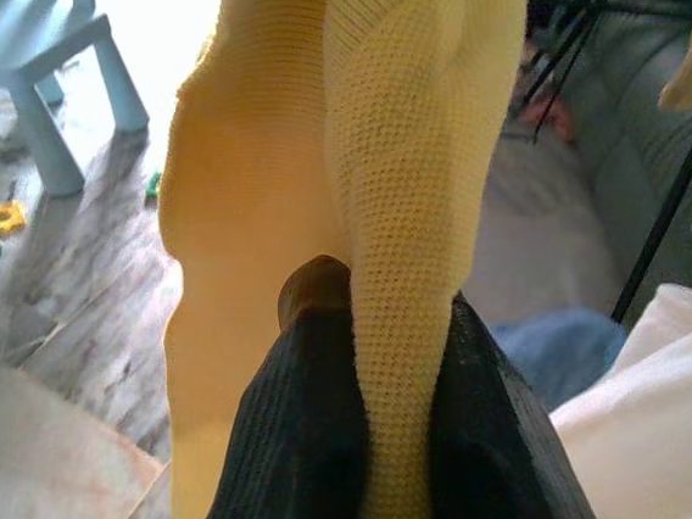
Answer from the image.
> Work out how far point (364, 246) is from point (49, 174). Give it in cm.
distance from point (364, 246) to point (49, 174) is roughly 115.5 centimetres
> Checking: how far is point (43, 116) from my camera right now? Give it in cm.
From where the picture was taken, point (43, 116) is about 93.0 centimetres away.
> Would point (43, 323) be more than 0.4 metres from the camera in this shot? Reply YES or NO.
YES
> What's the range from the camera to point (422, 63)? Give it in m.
Along the camera's viewing axis, point (422, 63) is 0.060 metres out.
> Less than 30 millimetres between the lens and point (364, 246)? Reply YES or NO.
NO
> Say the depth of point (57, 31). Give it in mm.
From the viewpoint of this photo, point (57, 31) is 934 millimetres away.
